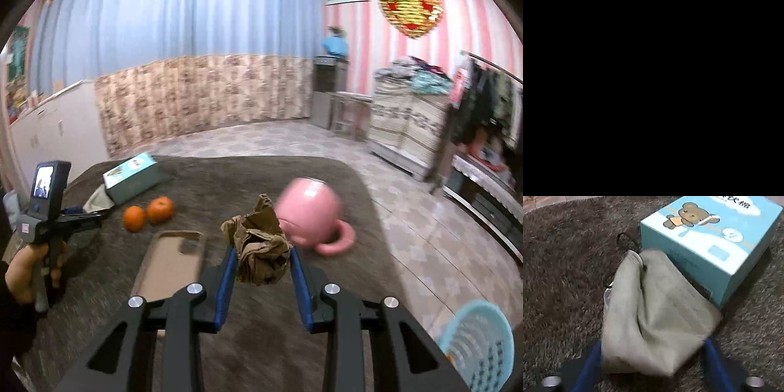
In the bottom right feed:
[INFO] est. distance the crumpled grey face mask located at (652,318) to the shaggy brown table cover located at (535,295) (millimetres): 110
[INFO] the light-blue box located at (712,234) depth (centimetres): 12.3
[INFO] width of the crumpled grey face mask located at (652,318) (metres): 0.066
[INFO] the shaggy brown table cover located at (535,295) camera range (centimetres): 15.4
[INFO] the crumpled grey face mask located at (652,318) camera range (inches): 4.2
